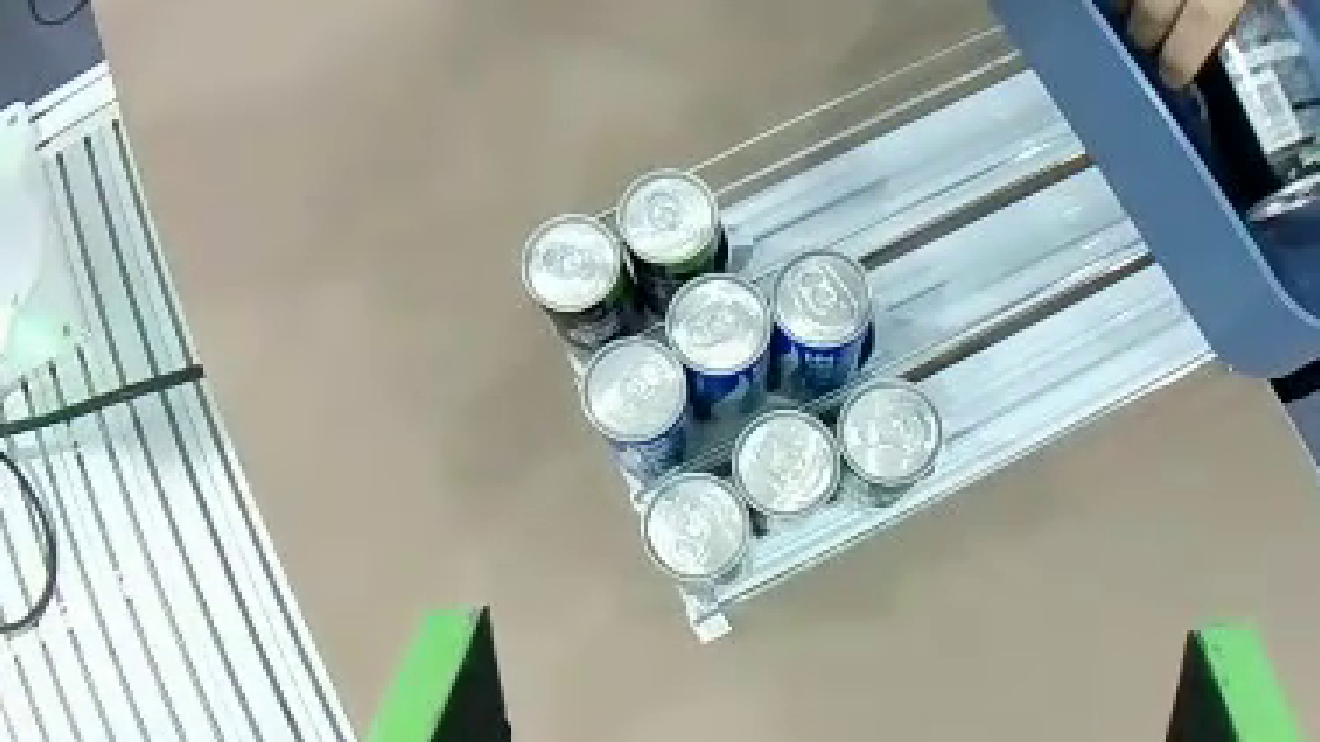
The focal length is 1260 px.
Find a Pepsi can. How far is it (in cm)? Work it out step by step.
Pixel: (716, 327)
Edge pixels: (670, 346), (768, 346)
Span in the image = 768 - 670 = 98 px
Actual span ≈ 4.7 cm
Depth = focal length × actual span / span in the image = 1260 × 4.7 / 98 = 60.4 cm
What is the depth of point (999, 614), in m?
0.72
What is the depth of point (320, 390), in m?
0.74
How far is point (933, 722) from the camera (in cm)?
69.9
